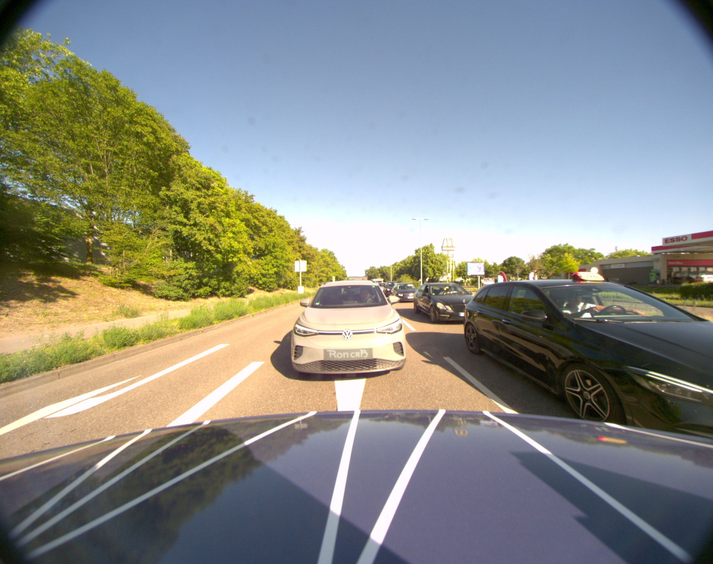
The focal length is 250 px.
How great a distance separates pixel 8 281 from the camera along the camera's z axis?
9.65m

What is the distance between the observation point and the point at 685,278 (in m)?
34.9

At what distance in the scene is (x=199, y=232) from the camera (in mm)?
14697

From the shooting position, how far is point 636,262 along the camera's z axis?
37.7 metres

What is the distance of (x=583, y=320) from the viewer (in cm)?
392

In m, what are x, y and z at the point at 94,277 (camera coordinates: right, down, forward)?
(-14.11, -0.39, 13.41)

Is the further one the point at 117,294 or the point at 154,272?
the point at 154,272

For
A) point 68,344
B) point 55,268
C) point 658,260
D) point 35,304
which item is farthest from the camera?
point 658,260

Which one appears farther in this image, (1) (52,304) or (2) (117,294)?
(2) (117,294)

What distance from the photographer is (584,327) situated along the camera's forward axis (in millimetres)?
3958

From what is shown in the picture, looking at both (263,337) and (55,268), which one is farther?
(55,268)

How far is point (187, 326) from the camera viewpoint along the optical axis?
808 cm

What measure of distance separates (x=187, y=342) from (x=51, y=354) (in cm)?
271

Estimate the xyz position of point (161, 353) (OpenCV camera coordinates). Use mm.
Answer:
(-5256, 1836, 6696)

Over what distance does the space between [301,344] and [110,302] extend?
43.0ft

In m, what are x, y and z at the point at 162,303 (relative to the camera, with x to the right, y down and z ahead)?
(-10.89, 1.02, 13.98)

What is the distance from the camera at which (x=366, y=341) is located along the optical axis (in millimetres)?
3653

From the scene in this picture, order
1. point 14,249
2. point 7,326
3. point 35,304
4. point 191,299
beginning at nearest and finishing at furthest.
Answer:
1. point 7,326
2. point 35,304
3. point 14,249
4. point 191,299

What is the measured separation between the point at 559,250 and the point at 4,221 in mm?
86040

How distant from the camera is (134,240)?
16.1 metres

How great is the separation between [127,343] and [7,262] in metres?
11.1

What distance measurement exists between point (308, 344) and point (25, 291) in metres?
13.2

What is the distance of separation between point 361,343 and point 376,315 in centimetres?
102
